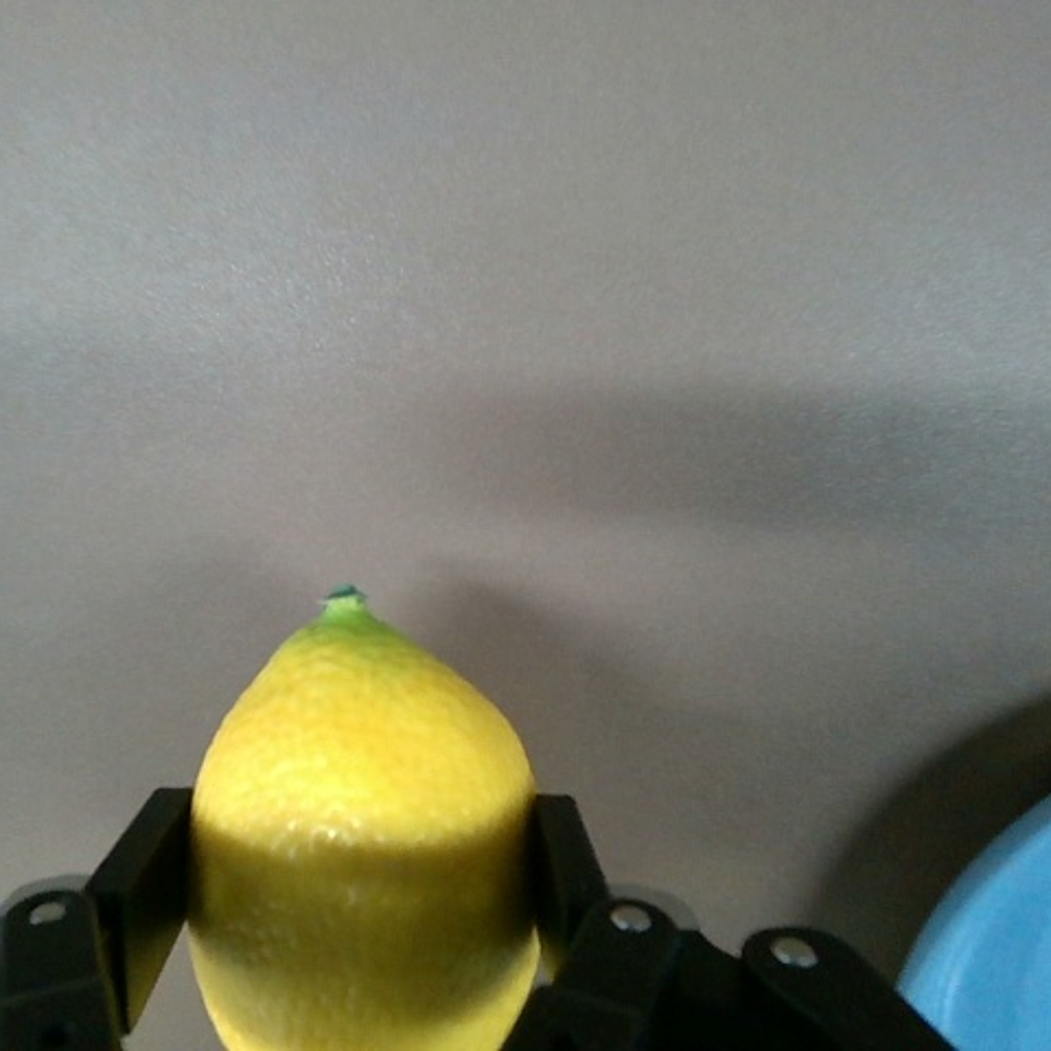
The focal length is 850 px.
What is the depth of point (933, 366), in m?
0.19
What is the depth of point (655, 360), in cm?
19.8
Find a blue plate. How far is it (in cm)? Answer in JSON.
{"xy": [1006, 973], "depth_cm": 21.0}
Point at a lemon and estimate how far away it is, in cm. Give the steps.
Position in the image: (368, 787)
Endpoints: (193, 819), (526, 819)
Span in pixels = 526 - 193 = 333 px
Actual span ≈ 5.8 cm
Distance = focal length × actual span / span in pixels = 850 × 5.8 / 333 = 14.8 cm
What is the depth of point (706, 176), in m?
0.19
